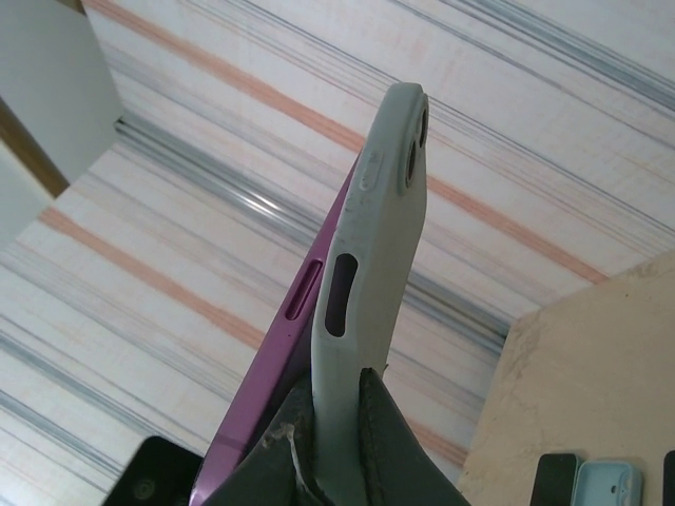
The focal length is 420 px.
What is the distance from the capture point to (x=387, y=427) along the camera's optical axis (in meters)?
0.070

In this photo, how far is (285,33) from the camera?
0.534 metres

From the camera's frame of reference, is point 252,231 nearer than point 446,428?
No

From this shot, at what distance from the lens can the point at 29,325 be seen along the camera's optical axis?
2.452 feet

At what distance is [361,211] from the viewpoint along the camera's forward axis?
0.096m

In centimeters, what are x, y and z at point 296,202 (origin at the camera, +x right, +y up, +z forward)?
(-8.0, 10.0, 87.3)

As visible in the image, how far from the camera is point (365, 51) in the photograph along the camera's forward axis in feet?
1.634

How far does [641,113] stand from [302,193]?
563 millimetres

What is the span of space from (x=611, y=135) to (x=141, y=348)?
786mm

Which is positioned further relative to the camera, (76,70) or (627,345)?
(76,70)

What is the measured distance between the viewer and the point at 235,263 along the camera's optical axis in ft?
2.802

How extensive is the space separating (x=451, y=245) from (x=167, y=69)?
584mm

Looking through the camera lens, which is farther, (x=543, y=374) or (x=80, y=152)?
(x=80, y=152)

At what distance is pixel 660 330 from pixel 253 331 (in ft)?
2.063

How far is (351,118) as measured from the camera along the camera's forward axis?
60.0 centimetres

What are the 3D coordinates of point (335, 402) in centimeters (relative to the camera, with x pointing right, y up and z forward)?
(0.0, -2.9, 8.0)

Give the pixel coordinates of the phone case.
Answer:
[375,263]

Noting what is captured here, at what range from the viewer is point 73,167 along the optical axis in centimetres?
225.4
